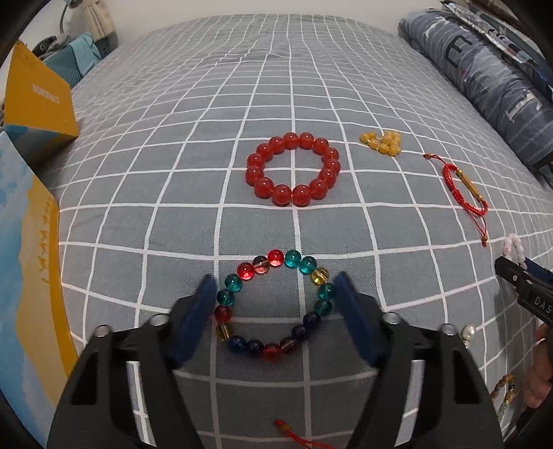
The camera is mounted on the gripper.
Input: For my depth test, please say which of point column 194, row 254 and point column 335, row 57 is the farther object.
Output: point column 335, row 57
Input: Please report the distance between the lens and point column 299, row 286.
Output: 0.112 meters
Input: I need to know if point column 227, row 280 is closer than 0.08 meters to the camera.
Output: nope
Input: In this photo, does point column 172, row 177 lie less than 0.21 meters from the point the shot was taken from?
Output: yep
Input: Measure the straight-line distance from point column 307, row 380 to point column 334, row 198.
Output: 0.116 meters
Input: point column 307, row 380 further from lens than point column 334, row 198
Output: nope
Input: Measure the straight-line distance from point column 227, row 280 to point column 335, row 57.
Output: 0.531 meters
